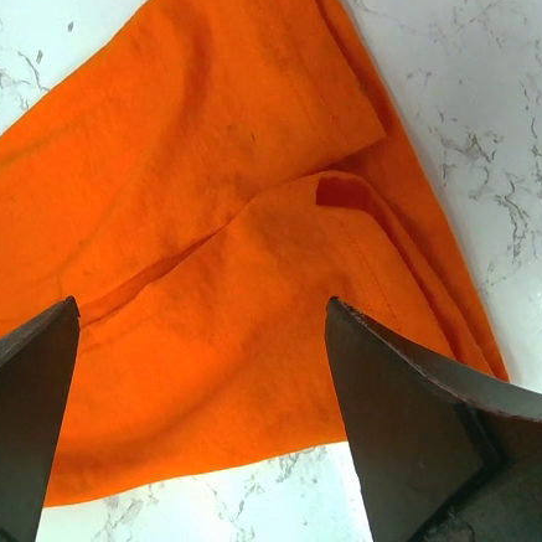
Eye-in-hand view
| the orange cloth at pixel (218, 176) approach-axis distance ahead of gripper (cm) | 8.1 |
| TCP lateral offset to the orange cloth at pixel (218, 176) (cm; positive means right) | +0.8 |
